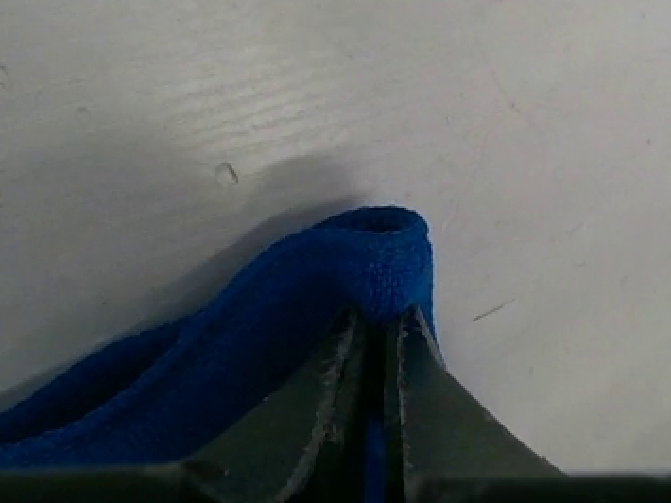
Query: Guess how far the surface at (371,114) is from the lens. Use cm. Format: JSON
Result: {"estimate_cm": 15.2}
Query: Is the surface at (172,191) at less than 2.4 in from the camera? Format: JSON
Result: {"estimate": false}
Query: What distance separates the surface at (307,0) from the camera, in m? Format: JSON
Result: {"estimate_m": 0.136}
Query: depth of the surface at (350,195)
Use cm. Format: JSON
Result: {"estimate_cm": 15.7}
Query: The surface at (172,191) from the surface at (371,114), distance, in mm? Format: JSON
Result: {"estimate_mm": 43}
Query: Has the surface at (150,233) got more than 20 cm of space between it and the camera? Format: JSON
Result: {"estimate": false}
